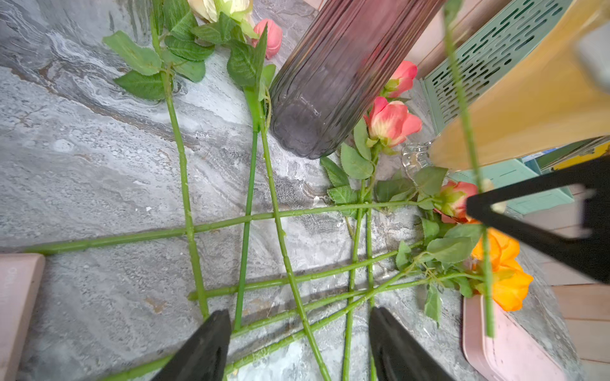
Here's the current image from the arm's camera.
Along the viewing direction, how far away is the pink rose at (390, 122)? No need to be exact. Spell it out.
twenty-eight centimetres

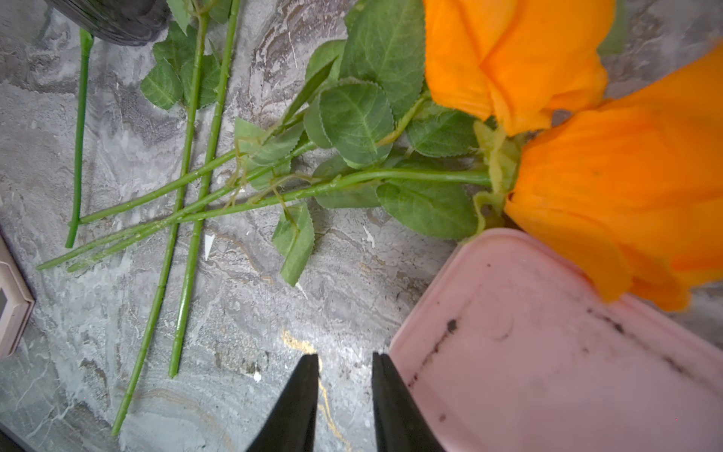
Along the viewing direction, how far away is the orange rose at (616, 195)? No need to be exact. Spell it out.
seven centimetres

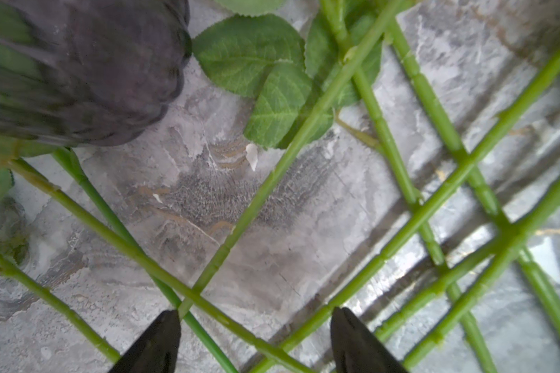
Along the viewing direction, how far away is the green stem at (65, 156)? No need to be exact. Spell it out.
thirteen centimetres

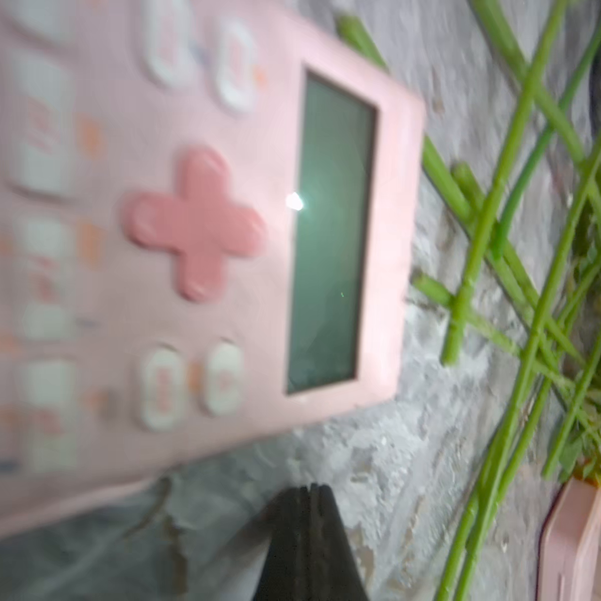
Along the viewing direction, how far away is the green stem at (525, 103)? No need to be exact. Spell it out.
fourteen centimetres

